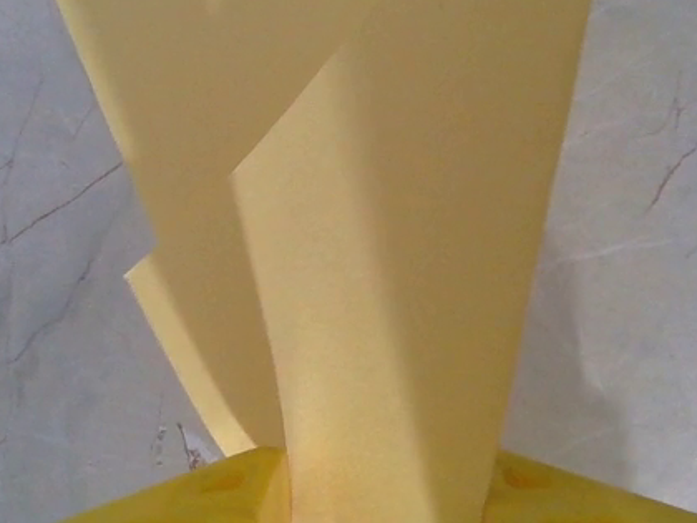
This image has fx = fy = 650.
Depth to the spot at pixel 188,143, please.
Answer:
about 0.113 m
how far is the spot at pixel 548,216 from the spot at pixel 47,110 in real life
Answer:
about 0.090 m
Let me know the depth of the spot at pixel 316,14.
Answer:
about 0.109 m
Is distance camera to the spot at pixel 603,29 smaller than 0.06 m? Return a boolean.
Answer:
false
